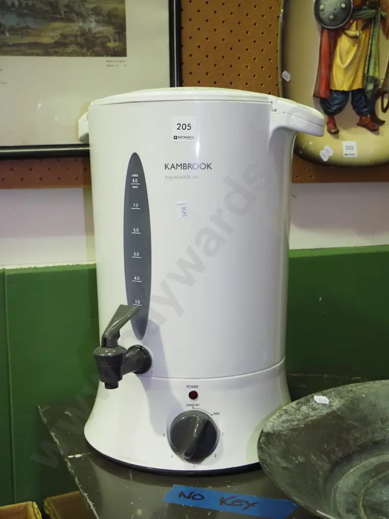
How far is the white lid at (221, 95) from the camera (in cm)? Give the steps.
Edges: (93, 101), (323, 124)
Real span ≈ 27.7 cm
Span in pixels = sqrt((323 - 93)^2 + (124 - 101)^2) = 231 px
Focal length ≈ 690 px
Distance = focal length * real span / span in pixels = 690 * 27.7 / 231 = 82.7 cm
